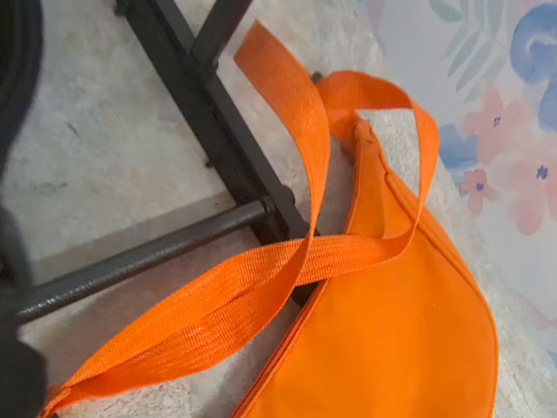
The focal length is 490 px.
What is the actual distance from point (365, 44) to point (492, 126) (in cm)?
14.9

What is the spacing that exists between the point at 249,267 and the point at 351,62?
24.8cm

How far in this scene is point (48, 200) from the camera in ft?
0.907

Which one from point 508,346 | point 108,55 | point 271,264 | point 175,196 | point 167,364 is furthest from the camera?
point 508,346

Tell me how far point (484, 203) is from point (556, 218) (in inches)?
3.14

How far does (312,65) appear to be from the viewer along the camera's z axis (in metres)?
0.426

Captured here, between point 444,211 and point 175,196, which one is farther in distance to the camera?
point 444,211

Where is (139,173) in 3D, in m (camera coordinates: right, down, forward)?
(-0.077, -0.016, 0.307)

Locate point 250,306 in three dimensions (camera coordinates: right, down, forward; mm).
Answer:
(-14, 52, 275)

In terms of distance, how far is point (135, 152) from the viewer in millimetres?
312

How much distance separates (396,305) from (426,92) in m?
0.294

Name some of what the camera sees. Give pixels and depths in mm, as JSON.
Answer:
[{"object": "bag", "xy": [340, 390], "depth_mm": 273}]

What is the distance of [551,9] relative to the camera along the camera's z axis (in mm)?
423

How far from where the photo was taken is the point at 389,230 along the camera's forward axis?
13.18 inches

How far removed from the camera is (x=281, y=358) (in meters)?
0.264

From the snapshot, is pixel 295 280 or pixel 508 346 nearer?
pixel 295 280

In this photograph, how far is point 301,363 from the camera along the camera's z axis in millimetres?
273

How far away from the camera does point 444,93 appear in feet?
1.705
